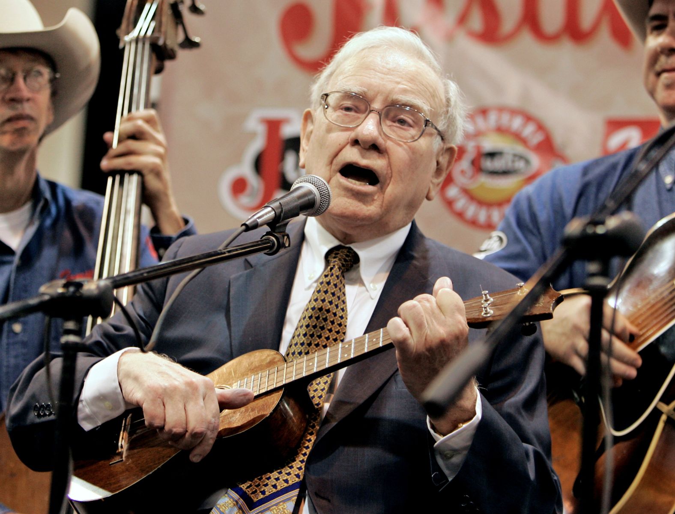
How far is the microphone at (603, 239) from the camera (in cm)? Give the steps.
Opposite edges: (560, 243), (645, 231)
Real size parallel to the image plane ≈ 7.9 cm
Size in pixels = √((645 − 560)² + (243 − 231)²) = 86 px
Focal length ≈ 2020 px
Distance = focal length × real size ÷ size in pixels = 2020 × 7.9 ÷ 86 = 185.6 cm
